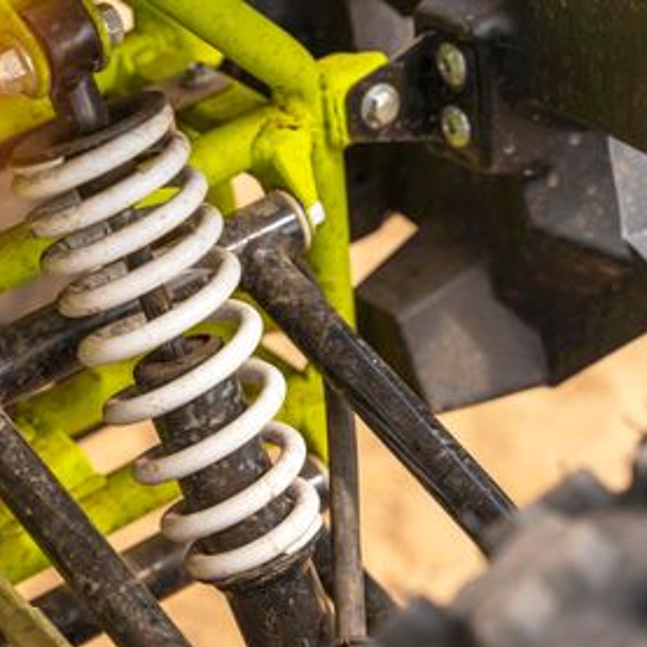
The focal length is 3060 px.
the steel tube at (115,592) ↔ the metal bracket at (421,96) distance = 35.5 cm
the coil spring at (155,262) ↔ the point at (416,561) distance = 69.0 cm
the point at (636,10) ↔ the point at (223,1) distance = 20.6 cm
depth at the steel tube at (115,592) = 142.5 cm
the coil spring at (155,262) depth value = 142.6 cm
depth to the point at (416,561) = 207.3 cm
